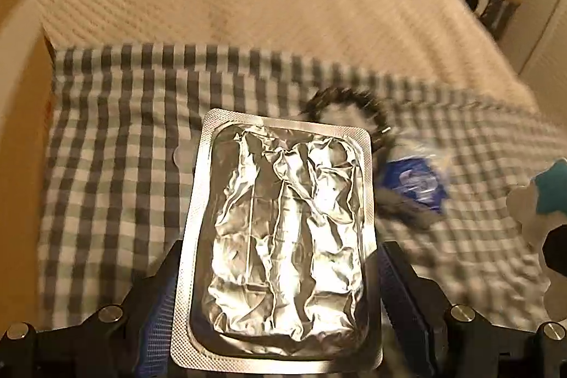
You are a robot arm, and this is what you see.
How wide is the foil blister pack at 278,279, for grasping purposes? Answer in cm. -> 6 centimetres
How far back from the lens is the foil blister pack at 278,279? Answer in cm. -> 9 centimetres
